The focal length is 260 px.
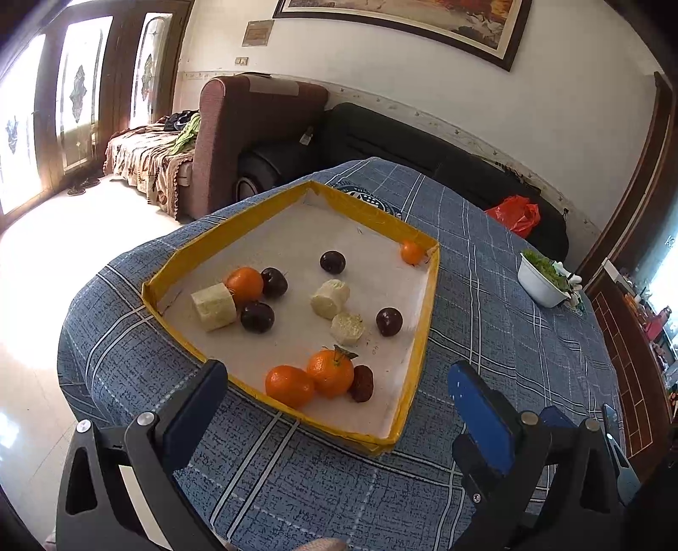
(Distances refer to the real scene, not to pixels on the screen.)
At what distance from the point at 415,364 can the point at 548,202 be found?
190.7cm

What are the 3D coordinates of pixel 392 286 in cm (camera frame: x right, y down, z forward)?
(6.9, 0.1, 32.7)

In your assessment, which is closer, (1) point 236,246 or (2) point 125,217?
(1) point 236,246

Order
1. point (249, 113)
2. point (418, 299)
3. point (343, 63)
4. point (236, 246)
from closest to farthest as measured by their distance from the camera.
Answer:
point (236, 246) → point (418, 299) → point (249, 113) → point (343, 63)

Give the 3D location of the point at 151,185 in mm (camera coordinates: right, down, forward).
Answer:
(-1299, -696, 1370)

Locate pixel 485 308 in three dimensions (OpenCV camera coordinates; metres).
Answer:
(0.232, 0.036, 0.362)

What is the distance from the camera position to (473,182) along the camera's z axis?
4.432ft

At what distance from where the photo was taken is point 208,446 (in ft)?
0.431

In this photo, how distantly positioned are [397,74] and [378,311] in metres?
1.867

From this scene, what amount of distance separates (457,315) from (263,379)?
0.859 ft

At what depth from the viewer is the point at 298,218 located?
36.8cm

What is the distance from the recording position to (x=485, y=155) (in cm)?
141.0

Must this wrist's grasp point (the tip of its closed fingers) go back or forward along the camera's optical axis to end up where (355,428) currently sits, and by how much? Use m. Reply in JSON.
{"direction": "forward", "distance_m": 0.050}

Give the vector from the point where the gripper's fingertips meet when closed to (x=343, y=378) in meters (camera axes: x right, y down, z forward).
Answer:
(0.004, 0.034, 0.054)

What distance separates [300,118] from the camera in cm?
145.0

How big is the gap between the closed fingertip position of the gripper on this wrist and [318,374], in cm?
6.2

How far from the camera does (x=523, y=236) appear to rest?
0.975 m

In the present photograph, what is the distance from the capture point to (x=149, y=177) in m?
1.341

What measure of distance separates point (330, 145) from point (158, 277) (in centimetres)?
162.5

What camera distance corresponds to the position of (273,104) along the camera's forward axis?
46.61 inches

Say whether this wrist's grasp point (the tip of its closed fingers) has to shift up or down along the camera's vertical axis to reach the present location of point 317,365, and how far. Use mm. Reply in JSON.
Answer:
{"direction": "down", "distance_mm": 25}

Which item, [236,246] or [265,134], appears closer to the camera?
[236,246]

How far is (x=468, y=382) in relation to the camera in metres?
0.087

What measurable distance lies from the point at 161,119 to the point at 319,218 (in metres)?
2.730

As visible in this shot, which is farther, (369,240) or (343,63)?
(343,63)

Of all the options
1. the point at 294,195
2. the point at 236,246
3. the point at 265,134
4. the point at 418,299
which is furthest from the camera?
the point at 265,134

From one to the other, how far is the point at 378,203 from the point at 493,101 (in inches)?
62.16
